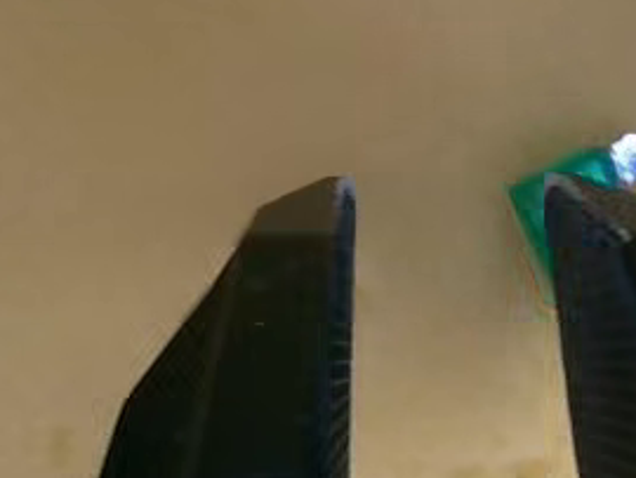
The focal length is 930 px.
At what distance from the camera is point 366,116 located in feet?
0.339

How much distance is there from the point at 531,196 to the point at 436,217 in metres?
0.012

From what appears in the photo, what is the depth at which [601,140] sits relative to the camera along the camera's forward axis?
111 mm

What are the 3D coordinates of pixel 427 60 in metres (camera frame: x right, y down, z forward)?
(0.012, -0.021, 0.104)

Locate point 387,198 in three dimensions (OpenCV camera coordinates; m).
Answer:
(0.008, -0.005, 0.105)

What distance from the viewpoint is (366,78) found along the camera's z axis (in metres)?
0.103

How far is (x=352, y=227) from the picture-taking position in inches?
3.42

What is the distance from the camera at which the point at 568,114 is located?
0.360 feet

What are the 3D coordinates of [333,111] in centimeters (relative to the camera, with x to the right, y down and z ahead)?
(0.2, -1.4, 10.2)

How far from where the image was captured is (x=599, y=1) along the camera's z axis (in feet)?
0.353

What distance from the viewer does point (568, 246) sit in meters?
0.089

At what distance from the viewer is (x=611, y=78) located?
0.110m

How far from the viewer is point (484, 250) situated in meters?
0.108
